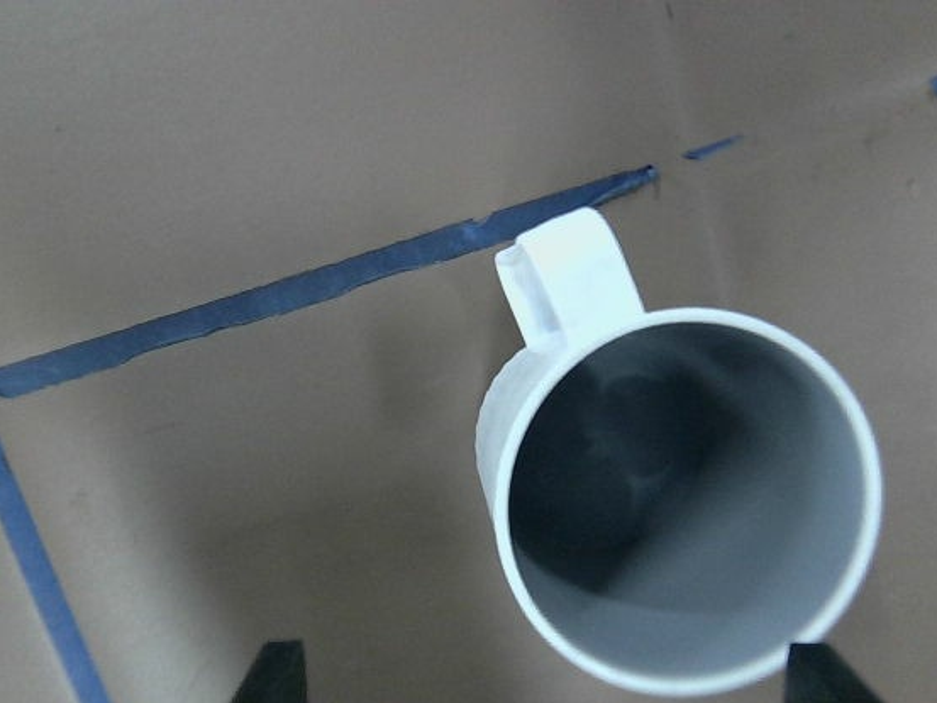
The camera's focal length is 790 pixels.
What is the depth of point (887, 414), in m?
0.264
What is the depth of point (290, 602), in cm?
26.2
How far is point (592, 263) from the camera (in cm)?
16.5
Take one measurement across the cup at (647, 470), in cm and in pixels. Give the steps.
Real size ≈ 8.0 cm
Edge pixels: (544, 635), (745, 315)
Size in pixels = sqrt((745 - 544)^2 + (635 - 315)^2) = 378 px
